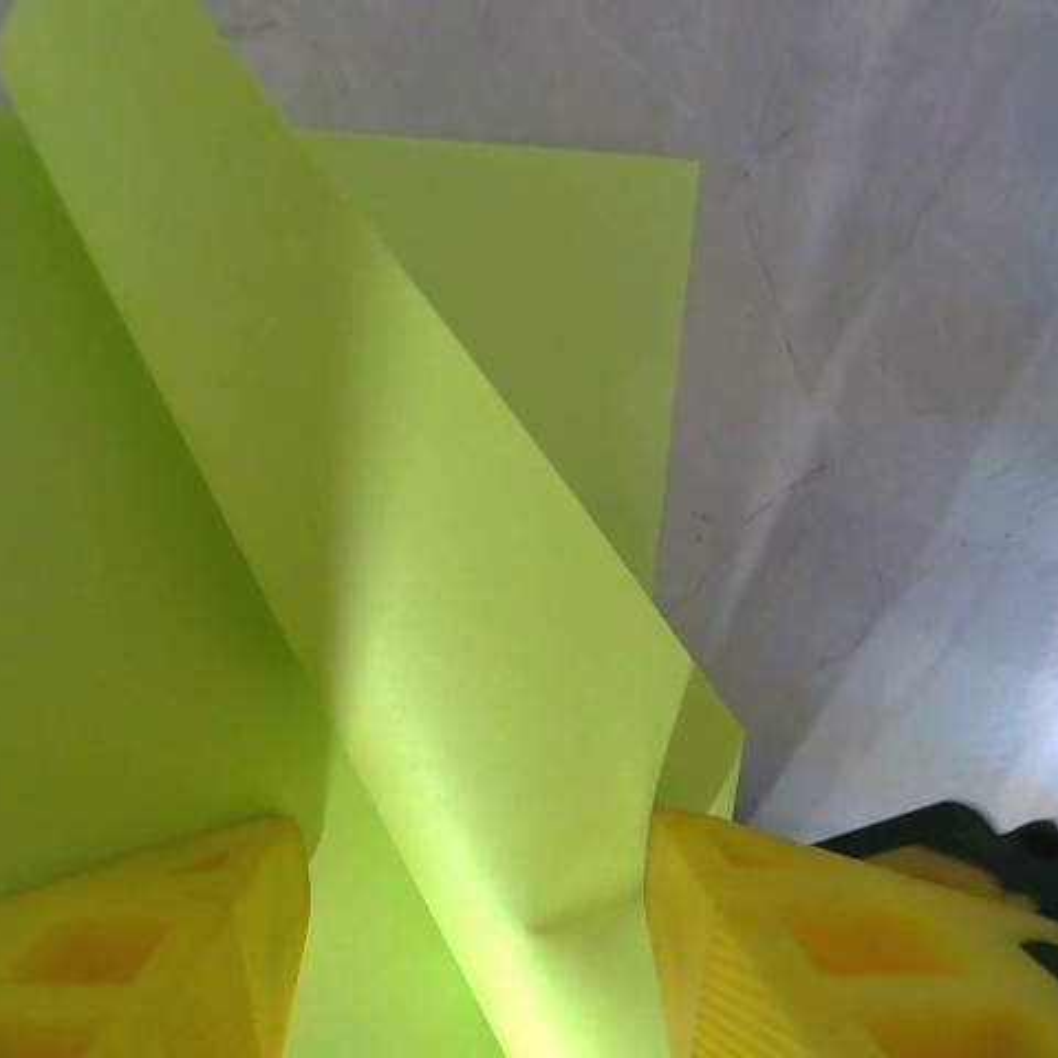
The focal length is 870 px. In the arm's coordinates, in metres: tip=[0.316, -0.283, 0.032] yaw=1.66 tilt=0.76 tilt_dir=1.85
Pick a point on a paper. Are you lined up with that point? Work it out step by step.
Paper: pixel (51, 677)
Spot straight below the gripper: (470, 859)
Offset right in the image ≈ -0.035 m
Offset up in the image ≈ 0.029 m
Image right, in the arm's axes = (cos(yaw), sin(yaw)) = (cos(1.66), sin(1.66)) = (-0.089, 0.996)
Image up, in the arm's axes = (-sin(yaw), cos(yaw)) = (-0.996, -0.089)
Move = offset right × image right + offset up × image up = -0.035 × (-0.089, 0.996) + 0.029 × (-0.996, -0.089) = (-0.026, -0.037) m
Target = tip + move = (0.316, -0.283) + (-0.026, -0.037) = (0.290, -0.320) m
Length of the move = √((-0.026)² + (-0.037)²) = 0.045 m
Lined up (within 0.02 m)? 0.045 ≥ 0.02, so no
